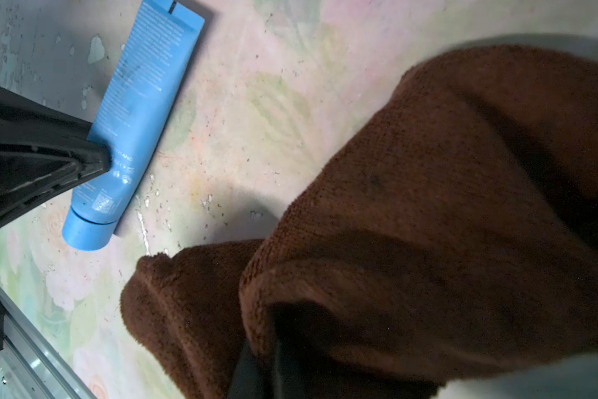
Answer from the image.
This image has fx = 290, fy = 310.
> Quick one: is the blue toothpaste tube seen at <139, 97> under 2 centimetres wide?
No
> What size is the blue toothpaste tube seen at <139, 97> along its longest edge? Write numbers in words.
Fifteen centimetres
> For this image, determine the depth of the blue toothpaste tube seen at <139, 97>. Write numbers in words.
Sixteen centimetres
